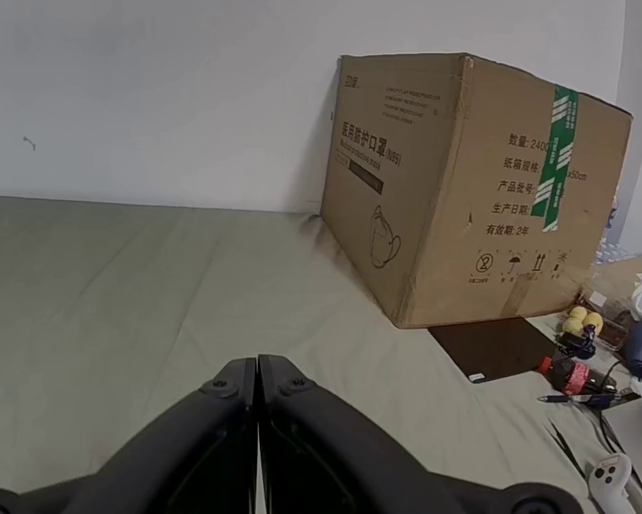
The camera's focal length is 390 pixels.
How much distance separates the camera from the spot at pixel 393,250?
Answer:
about 76.5 cm
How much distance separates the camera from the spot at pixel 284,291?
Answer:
about 77.0 cm
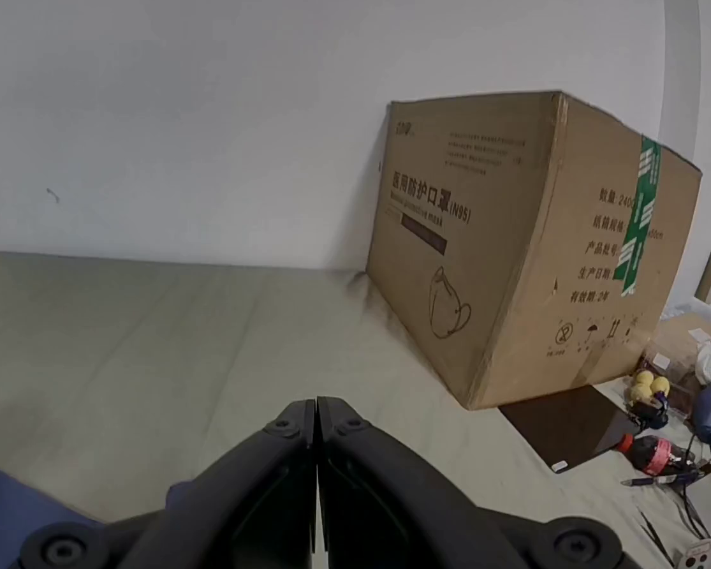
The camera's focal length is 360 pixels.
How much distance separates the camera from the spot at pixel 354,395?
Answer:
about 55.5 cm
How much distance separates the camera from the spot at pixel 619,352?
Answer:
about 64.5 cm
